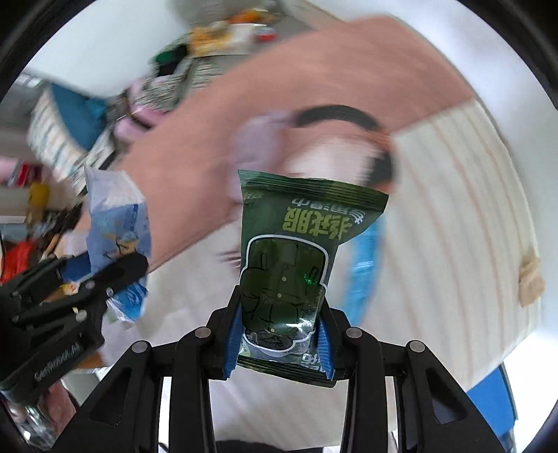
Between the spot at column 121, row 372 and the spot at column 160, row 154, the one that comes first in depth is the spot at column 121, row 372.
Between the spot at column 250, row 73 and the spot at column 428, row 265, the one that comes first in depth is the spot at column 428, row 265.
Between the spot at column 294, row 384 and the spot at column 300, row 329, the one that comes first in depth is the spot at column 300, row 329.
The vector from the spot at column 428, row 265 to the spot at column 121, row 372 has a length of 286 millimetres.
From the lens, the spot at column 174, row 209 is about 291 millimetres away.
